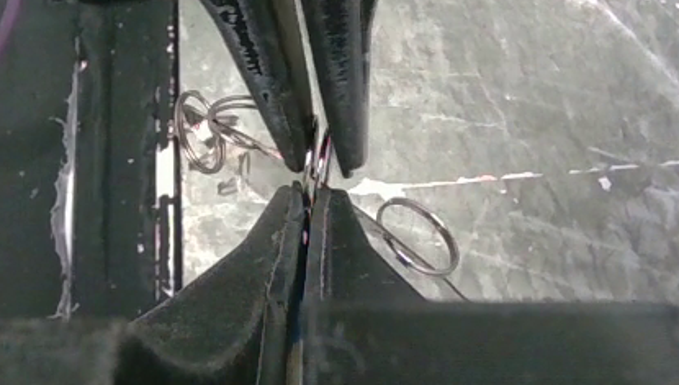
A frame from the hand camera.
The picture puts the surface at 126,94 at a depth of 446 mm.
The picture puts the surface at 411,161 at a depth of 431 mm.
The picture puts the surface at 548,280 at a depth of 414 mm.
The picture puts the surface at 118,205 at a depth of 433 mm.
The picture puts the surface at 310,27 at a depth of 117 mm.
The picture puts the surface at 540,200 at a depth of 422 mm.
